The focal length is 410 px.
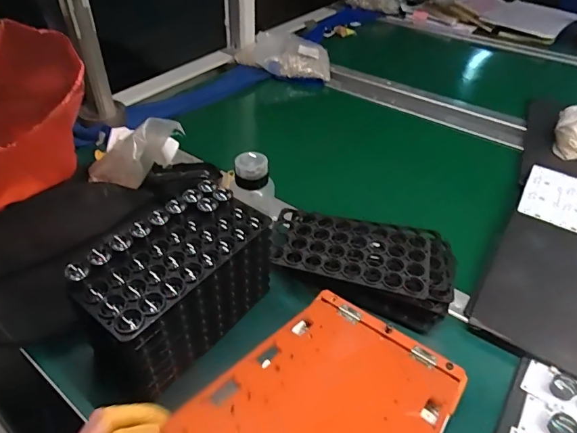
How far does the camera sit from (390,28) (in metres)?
1.32

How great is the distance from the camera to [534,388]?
437 millimetres

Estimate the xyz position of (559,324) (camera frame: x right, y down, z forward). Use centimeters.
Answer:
(30.9, 12.4, 48.9)

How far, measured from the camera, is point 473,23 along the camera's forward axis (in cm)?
123.7

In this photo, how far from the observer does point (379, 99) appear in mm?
933

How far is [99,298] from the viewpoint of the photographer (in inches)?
14.18

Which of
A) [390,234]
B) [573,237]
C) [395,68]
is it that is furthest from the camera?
[395,68]

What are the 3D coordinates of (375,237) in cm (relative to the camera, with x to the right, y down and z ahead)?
(11.0, 2.7, 53.1)

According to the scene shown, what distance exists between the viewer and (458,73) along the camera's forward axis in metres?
1.23

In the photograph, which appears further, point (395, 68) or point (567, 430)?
point (395, 68)

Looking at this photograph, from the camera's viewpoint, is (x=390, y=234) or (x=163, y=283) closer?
(x=163, y=283)

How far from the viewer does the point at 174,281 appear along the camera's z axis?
37.9 cm

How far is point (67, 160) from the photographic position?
607 millimetres

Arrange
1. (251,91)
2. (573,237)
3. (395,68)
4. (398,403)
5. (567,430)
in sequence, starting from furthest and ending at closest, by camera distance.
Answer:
(395,68)
(251,91)
(573,237)
(567,430)
(398,403)

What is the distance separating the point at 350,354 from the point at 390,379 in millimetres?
41

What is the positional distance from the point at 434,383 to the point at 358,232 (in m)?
0.20

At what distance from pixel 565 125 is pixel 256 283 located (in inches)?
25.49

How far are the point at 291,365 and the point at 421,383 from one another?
12.4 cm

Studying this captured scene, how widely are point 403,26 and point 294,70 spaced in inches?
22.14

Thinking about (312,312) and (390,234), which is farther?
(390,234)

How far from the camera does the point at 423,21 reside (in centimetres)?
132.2

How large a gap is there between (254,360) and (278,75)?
30.39 inches

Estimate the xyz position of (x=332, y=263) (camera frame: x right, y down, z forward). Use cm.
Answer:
(5.2, 5.7, 50.1)
